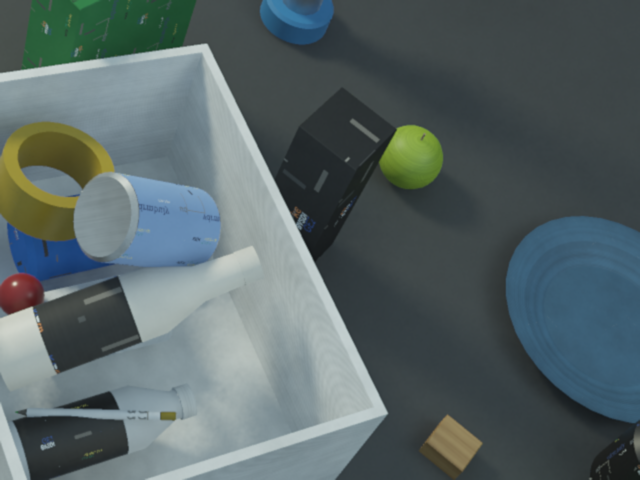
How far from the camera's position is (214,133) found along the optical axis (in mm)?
1163

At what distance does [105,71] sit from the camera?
1111 millimetres

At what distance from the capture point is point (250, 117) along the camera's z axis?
1348 mm

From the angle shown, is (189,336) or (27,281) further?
(189,336)

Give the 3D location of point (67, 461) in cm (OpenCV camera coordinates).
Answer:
(-21.1, 18.5, 101.9)

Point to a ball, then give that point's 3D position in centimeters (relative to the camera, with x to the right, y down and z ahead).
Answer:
(20, 293), at (-25.5, 4.6, 103.8)

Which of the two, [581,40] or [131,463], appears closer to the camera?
[131,463]

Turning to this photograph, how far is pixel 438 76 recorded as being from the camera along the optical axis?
147.1 centimetres

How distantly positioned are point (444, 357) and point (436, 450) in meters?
0.120

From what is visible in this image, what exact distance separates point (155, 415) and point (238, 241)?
21.0 cm

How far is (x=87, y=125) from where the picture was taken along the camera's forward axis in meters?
1.172

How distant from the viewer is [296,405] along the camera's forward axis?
1127 millimetres

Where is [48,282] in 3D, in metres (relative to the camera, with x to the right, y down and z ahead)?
(-0.258, 0.040, 1.159)

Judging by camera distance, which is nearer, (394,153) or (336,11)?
(394,153)

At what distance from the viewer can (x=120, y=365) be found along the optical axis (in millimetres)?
1134

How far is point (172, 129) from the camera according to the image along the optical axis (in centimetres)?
124.1

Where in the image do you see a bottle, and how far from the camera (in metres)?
(113, 315), 1.001 metres

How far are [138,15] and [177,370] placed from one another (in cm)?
34.0

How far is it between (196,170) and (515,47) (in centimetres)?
52.0
